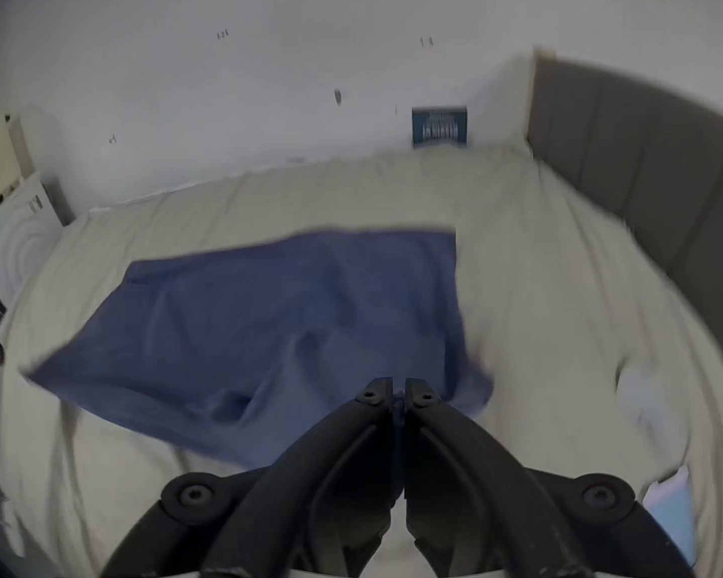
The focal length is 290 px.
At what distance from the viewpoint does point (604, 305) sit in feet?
0.904

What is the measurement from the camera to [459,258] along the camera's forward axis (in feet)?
1.275

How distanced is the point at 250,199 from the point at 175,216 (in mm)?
242

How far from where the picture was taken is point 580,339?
0.857 ft

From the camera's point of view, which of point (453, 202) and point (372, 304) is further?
point (453, 202)

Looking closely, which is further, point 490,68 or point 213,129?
point 213,129

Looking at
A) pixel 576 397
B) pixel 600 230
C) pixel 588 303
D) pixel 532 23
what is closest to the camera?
pixel 576 397

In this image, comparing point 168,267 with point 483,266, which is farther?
point 168,267

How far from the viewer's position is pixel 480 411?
24.3 cm

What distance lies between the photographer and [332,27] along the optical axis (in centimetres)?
56.8

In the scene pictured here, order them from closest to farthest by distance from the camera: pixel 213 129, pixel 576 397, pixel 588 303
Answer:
pixel 576 397
pixel 588 303
pixel 213 129

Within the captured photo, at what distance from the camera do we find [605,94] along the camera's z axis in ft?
0.988

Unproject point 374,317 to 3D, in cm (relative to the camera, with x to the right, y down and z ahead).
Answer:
(1.5, 3.4, 33.9)

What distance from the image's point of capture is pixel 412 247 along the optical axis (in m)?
0.413

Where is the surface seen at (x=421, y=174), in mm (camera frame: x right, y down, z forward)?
(133, -262, 604)

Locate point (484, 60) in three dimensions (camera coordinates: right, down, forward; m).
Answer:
(0.344, -0.668, 0.597)

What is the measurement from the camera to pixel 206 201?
694mm

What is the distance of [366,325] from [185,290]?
319 millimetres

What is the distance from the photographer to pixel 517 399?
0.244 meters

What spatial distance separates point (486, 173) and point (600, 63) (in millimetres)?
694

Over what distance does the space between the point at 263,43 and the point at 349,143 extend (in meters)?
0.428

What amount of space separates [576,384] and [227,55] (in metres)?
1.102

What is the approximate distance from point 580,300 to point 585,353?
0.080 meters
